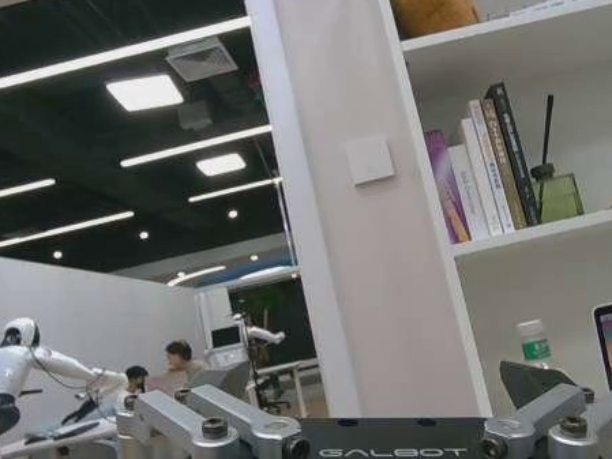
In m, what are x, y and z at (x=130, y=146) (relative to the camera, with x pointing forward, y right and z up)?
(6.342, -2.006, 0.948)

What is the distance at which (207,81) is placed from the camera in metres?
5.48

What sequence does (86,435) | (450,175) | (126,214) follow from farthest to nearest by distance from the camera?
(126,214) → (86,435) → (450,175)

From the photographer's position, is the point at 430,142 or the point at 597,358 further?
the point at 597,358

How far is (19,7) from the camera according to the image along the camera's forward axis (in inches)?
165.52

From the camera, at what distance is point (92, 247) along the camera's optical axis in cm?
702.3

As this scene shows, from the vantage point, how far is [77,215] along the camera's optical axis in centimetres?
704.9

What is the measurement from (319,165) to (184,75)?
4.07m

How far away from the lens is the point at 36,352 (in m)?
2.75

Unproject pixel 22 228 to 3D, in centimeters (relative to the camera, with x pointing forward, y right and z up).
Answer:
(703.6, -357.0, 1.0)

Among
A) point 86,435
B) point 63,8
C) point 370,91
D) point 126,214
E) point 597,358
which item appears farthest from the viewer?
point 126,214

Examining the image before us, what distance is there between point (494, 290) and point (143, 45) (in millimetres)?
4120

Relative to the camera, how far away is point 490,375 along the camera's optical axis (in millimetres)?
987

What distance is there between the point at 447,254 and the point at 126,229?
6666 mm

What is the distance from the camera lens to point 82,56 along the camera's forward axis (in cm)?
447.7

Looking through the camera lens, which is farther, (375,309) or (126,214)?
(126,214)

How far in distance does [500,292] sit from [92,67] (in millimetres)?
4895

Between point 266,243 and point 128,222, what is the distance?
1834 millimetres

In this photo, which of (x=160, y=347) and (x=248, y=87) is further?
(x=160, y=347)

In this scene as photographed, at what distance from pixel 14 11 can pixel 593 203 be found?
449.8 centimetres

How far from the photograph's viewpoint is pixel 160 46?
14.834 feet

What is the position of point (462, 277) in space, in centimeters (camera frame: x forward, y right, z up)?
(102.7, 30.7, -9.4)

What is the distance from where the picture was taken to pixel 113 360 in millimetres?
5207
